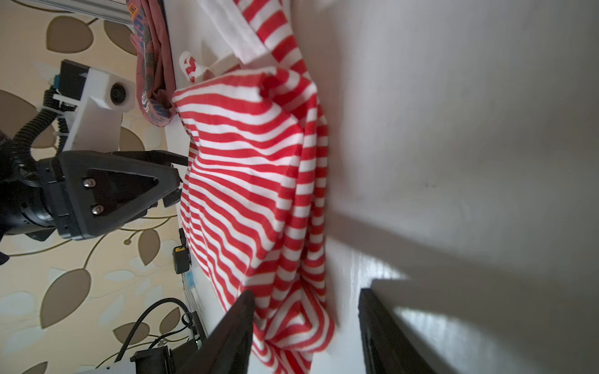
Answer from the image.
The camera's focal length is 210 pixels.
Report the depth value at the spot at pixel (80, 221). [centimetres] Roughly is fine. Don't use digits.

Nineteen centimetres.

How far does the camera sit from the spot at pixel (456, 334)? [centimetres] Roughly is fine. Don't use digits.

Seven centimetres.

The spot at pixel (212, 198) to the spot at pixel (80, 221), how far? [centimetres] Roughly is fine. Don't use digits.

Thirteen centimetres.

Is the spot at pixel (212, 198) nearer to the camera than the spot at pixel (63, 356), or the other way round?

The spot at pixel (212, 198).

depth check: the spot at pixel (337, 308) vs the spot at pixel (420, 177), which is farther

The spot at pixel (337, 308).

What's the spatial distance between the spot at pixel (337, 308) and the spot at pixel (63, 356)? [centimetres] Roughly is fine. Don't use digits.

Ninety-three centimetres.

